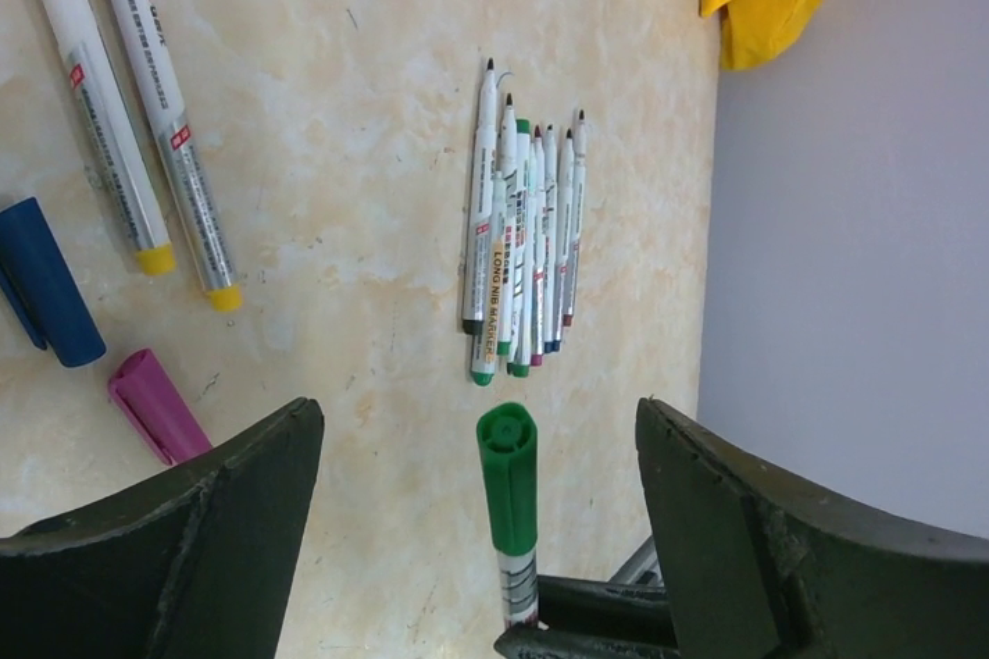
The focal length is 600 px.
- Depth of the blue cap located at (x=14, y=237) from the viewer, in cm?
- 13.8 cm.
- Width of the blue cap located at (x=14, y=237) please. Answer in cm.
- 1.5 cm.
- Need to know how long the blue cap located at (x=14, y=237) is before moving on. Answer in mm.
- 40 mm.
